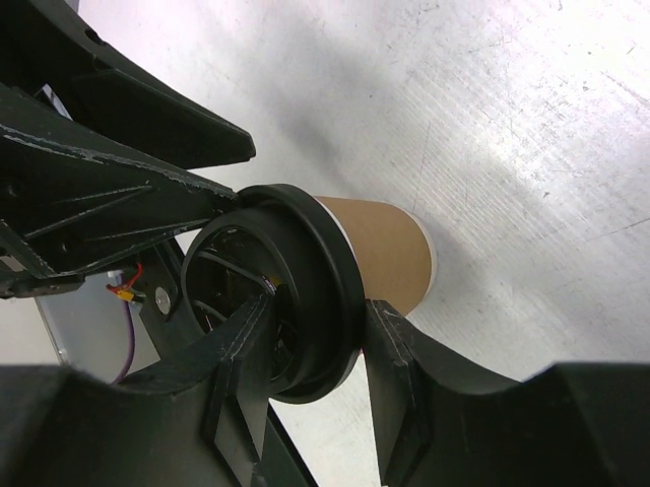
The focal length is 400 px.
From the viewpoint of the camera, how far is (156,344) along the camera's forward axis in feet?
1.536

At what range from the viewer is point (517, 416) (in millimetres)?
39

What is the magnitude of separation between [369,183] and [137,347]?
0.410 metres

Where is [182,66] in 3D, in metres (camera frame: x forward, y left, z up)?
(0.342, 0.121, 0.152)

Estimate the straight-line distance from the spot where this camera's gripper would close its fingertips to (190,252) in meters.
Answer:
0.054

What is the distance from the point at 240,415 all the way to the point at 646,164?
16.7 cm

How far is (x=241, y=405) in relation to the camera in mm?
80

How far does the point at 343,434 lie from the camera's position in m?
0.283

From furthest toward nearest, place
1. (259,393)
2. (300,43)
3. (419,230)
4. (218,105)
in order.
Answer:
(218,105), (300,43), (419,230), (259,393)

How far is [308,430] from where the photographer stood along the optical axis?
30.9 centimetres

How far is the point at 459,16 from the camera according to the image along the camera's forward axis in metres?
0.185

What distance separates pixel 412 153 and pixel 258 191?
0.099 metres

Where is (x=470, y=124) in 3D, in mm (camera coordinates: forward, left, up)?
(190, -70, 56)

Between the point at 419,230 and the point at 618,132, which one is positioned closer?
the point at 618,132

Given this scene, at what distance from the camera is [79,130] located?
134 mm

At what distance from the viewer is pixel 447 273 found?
21.0cm

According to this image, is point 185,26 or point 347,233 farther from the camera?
point 185,26

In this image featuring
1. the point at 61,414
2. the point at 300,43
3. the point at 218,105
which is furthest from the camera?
the point at 218,105

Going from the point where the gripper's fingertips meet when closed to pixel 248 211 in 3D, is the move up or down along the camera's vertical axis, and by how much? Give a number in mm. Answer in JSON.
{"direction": "up", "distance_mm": 30}

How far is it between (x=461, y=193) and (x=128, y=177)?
0.489ft

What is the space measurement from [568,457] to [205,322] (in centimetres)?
15.3

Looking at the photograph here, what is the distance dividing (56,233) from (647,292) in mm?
231

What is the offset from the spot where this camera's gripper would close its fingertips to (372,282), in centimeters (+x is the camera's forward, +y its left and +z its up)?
(0.0, -2.1, 0.4)

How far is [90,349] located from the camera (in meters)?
0.636

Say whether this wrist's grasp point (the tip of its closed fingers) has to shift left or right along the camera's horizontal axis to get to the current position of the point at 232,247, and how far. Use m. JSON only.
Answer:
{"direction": "left", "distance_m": 0.031}

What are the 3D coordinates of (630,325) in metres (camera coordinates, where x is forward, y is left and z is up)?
(0.160, -0.124, -0.034)

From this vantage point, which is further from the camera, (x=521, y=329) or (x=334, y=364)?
(x=521, y=329)
